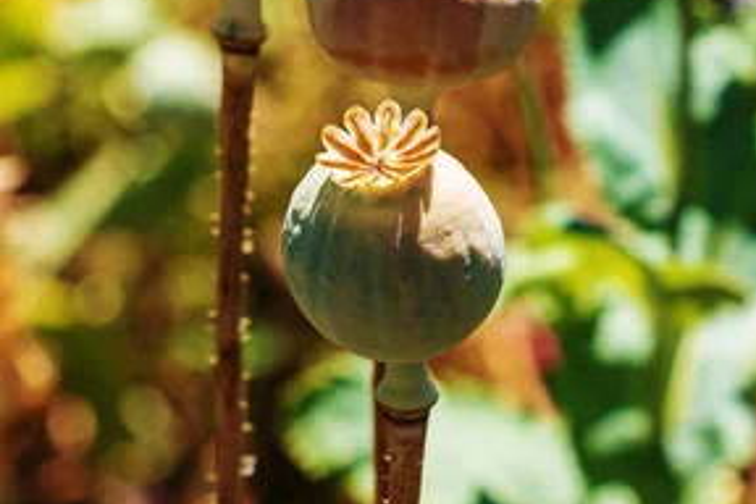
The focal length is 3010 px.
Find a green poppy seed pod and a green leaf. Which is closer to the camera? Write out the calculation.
Green poppy seed pod: at (392, 245), depth: about 49.2 cm
Green leaf: at (455, 458), depth: about 80.6 cm
Depths: 49.2 < 80.6
Answer: green poppy seed pod
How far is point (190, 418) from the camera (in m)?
1.084
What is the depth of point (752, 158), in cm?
81.1
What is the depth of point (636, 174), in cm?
80.0
